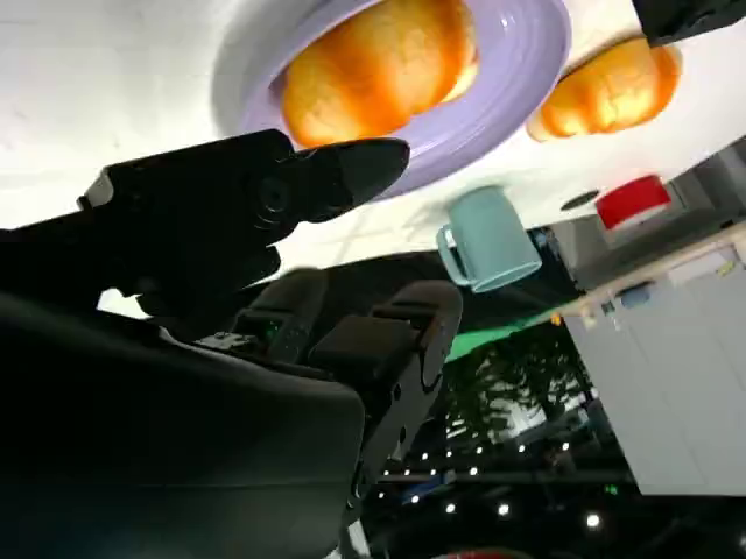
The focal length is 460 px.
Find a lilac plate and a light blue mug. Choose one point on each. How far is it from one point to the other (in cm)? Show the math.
Lilac plate: at (525, 70), depth ~ 27.8 cm
Light blue mug: at (490, 239), depth ~ 46.3 cm
Gap in the image plane ~ 9.0 cm
Depth gap = 46.3 - 27.8 = 18.5 cm
Distance = sqrt(gap in the image plane**2 + depth gap**2) = sqrt(9.0**2 + 18.5**2) = 20.6 cm
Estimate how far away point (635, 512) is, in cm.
388.2
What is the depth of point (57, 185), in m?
0.253
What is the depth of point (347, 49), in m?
0.184
